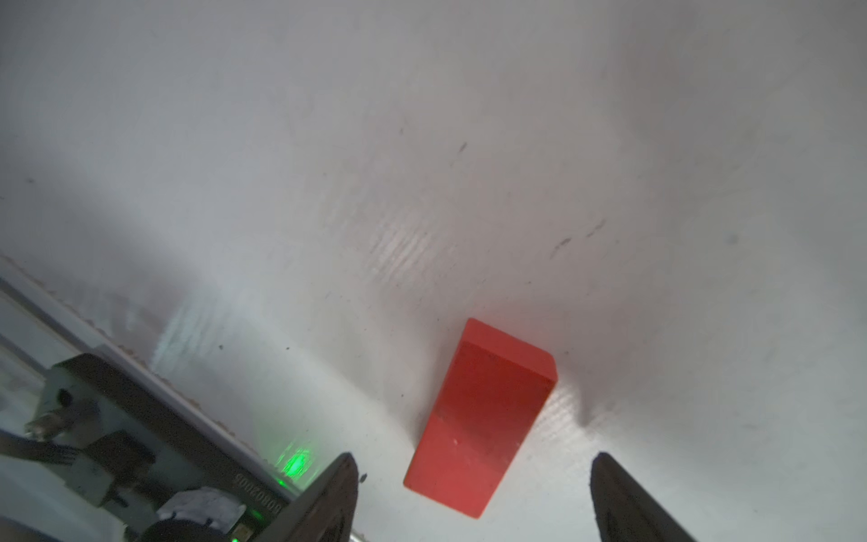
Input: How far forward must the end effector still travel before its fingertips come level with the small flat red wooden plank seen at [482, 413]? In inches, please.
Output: 0.2 inches.
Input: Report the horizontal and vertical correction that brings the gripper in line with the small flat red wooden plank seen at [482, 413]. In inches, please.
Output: Right 0.3 inches, up 0.5 inches.
